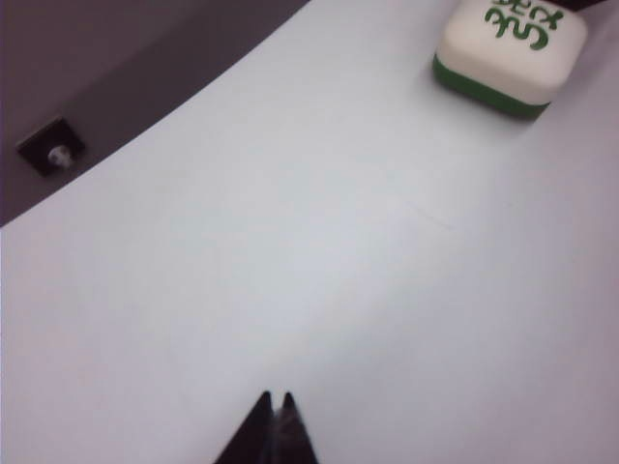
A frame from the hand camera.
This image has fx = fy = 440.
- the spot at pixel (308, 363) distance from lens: 29 cm
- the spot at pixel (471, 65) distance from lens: 36 cm
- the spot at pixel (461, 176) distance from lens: 35 cm
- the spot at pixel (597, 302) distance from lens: 31 cm
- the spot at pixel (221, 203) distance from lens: 34 cm
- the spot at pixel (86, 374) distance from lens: 29 cm
